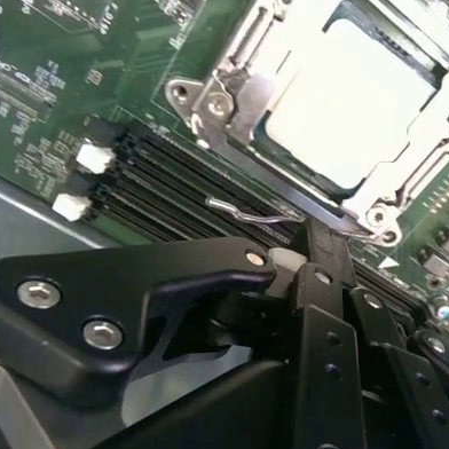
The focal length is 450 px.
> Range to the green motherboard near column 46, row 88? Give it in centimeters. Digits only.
15.0
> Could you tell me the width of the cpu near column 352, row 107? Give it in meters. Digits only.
0.044
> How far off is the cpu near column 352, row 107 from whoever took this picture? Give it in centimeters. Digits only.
14.9
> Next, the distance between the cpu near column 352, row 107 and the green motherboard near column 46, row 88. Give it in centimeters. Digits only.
10.2
